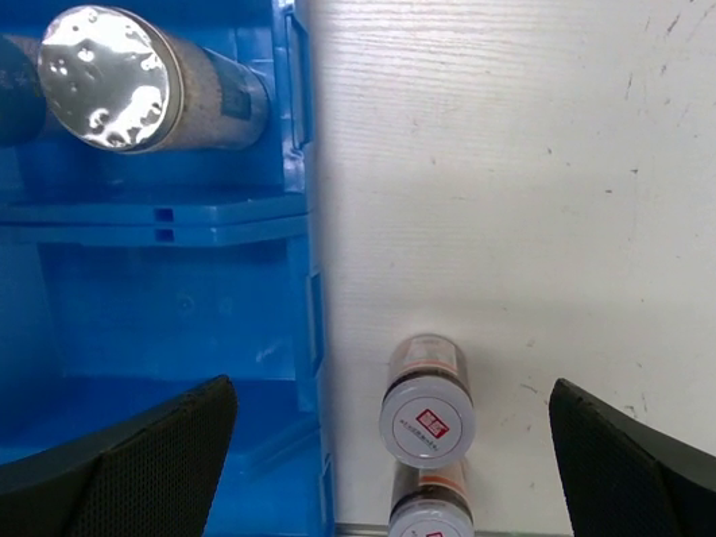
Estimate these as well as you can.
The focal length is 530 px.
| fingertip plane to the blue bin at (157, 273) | 210 mm. |
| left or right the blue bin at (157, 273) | Left. |
